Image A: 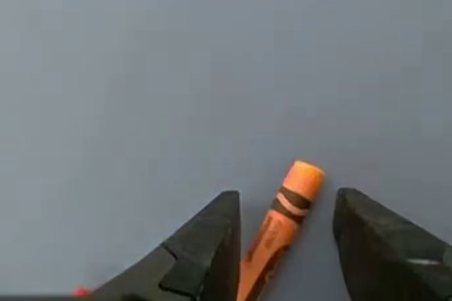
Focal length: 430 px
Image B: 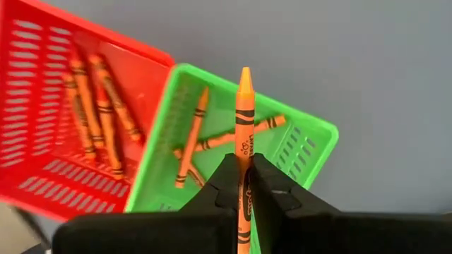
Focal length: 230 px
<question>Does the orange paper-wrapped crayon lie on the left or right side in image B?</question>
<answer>left</answer>
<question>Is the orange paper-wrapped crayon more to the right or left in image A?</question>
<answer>right</answer>
